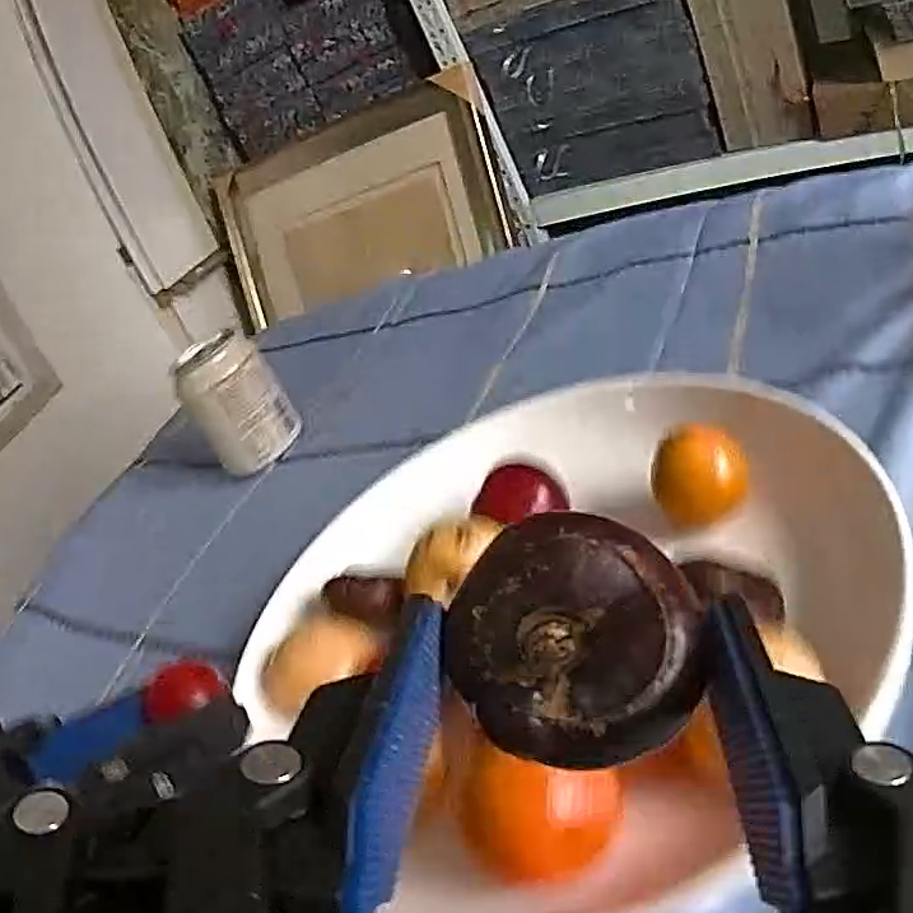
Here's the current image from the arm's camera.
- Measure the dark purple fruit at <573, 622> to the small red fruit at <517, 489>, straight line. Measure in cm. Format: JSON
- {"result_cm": 20.5}
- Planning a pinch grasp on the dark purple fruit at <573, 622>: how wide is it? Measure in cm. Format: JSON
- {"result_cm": 3.6}
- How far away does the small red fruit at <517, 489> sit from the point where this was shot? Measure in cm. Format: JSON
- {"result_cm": 31.0}
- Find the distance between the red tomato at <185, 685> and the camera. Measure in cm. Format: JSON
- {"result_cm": 20.3}
